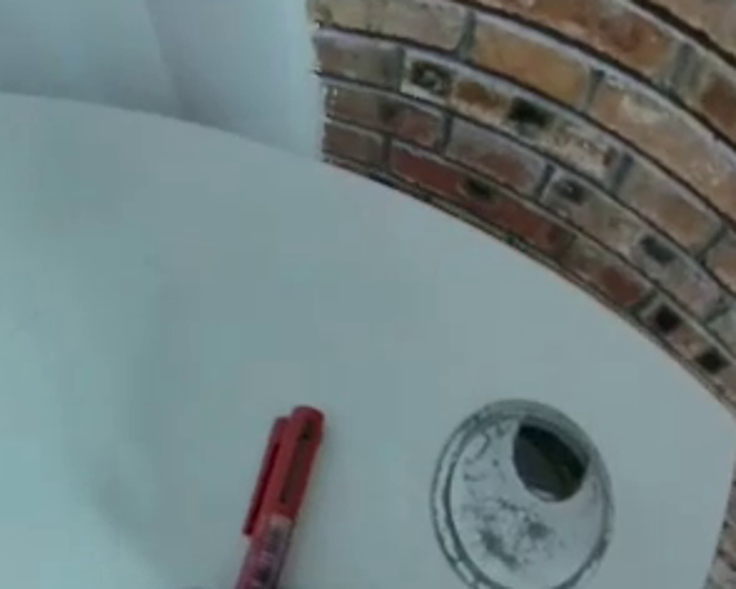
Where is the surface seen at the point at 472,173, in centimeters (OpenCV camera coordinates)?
(13.2, -15.1, 49.8)

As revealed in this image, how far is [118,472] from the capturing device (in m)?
0.099

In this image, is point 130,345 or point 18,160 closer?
point 130,345

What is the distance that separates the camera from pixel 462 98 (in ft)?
1.426

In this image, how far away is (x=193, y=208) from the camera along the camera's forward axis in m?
0.169

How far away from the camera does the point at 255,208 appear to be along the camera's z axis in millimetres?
173

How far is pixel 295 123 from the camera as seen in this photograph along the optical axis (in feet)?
1.725

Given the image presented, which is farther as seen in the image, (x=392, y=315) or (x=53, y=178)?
(x=53, y=178)

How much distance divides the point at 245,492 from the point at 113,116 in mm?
250

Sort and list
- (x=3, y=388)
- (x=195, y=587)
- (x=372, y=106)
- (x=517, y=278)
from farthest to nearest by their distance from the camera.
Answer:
1. (x=372, y=106)
2. (x=517, y=278)
3. (x=3, y=388)
4. (x=195, y=587)

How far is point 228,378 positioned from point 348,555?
7.4 cm

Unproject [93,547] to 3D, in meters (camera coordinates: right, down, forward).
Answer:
(-0.088, 0.082, 0.082)

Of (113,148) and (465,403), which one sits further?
(113,148)

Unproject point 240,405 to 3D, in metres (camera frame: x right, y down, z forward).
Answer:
(-0.043, 0.038, 0.121)

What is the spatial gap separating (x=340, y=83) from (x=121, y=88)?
264 mm

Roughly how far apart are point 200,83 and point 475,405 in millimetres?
390

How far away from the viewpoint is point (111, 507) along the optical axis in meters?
0.091

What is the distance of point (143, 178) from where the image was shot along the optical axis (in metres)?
0.178

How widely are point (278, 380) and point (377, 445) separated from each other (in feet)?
0.137

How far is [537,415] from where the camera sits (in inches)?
5.47

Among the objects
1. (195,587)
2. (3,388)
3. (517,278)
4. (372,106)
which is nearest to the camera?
(195,587)

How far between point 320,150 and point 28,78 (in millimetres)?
395

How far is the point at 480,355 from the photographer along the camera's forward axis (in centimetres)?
14.8
